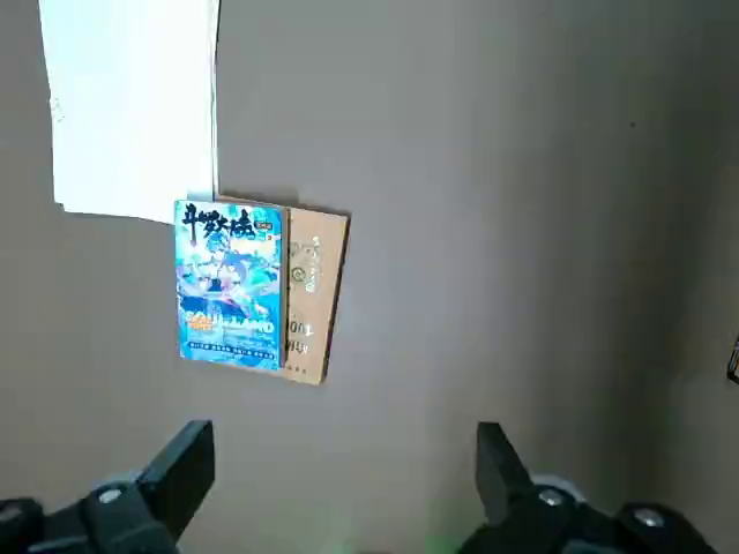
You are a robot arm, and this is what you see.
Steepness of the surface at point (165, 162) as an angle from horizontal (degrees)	1
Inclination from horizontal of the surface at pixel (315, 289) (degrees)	6
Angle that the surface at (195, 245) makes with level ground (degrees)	4
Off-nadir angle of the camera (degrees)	14
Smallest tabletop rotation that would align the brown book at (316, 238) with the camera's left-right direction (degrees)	85
